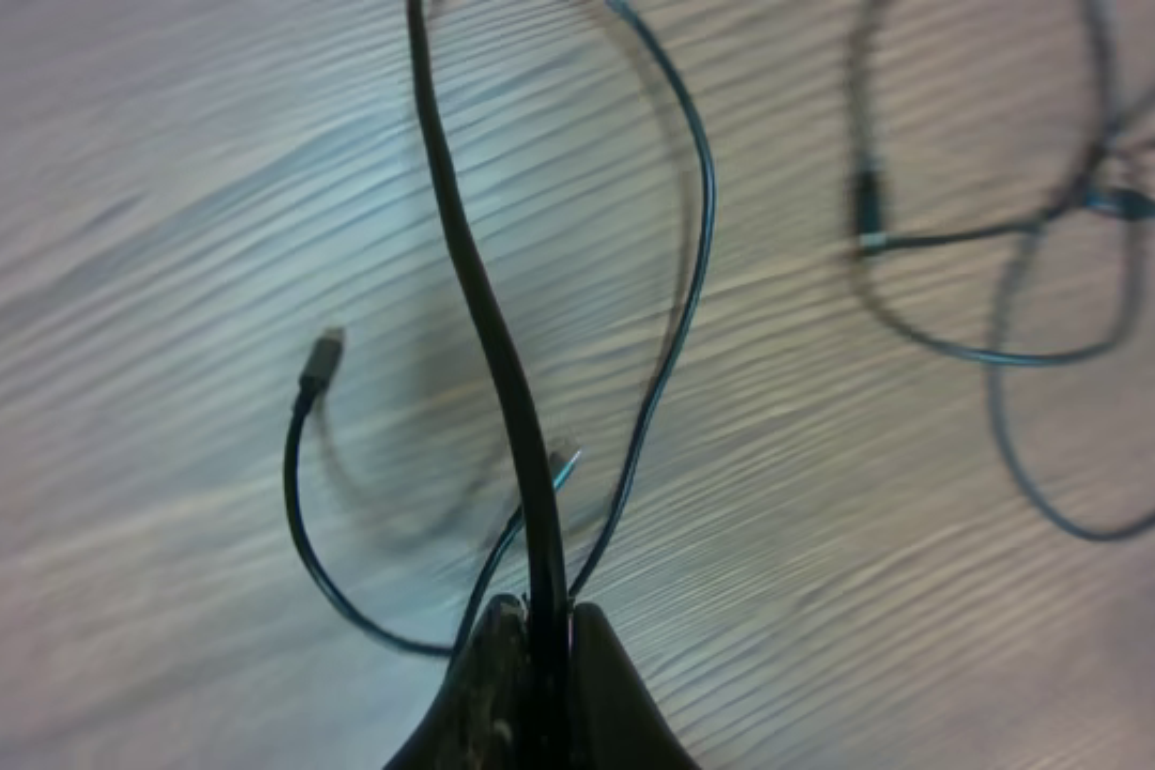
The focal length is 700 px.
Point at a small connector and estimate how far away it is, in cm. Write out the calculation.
Position in the image: (324, 360)
Endpoints: (309, 391), (339, 329)
Apparent size = sqrt((339 - 309)**2 + (391 - 329)**2) = 69 px
Real size ~ 2.9 cm
Depth = focal length * real size / apparent size = 700 * 2.9 / 69 = 29.4 cm
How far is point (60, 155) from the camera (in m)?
0.27
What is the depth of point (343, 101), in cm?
28.7
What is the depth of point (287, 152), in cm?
28.6
